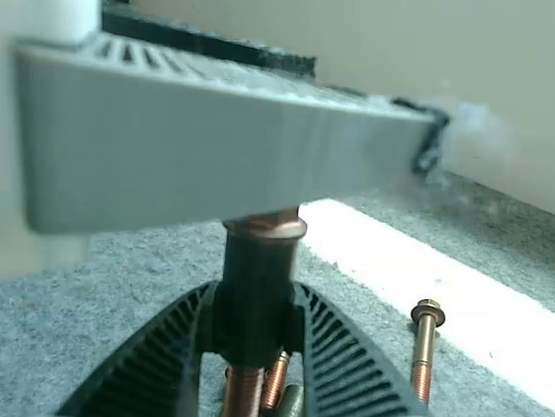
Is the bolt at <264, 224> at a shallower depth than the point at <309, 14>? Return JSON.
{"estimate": true}
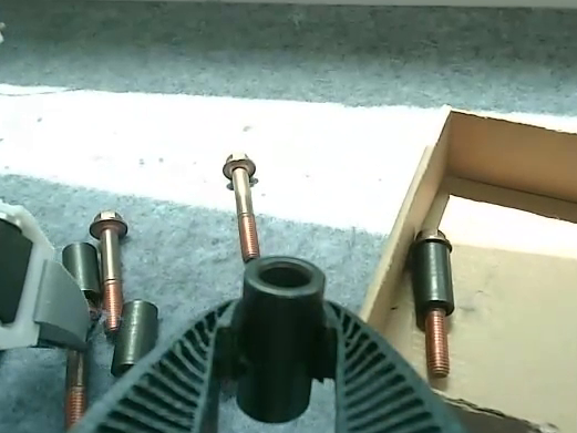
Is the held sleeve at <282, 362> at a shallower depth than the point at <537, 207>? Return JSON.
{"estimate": true}
